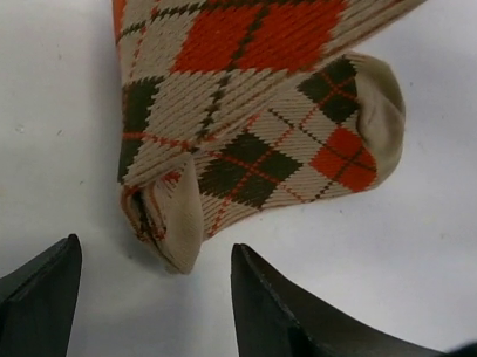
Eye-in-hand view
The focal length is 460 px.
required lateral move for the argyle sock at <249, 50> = right
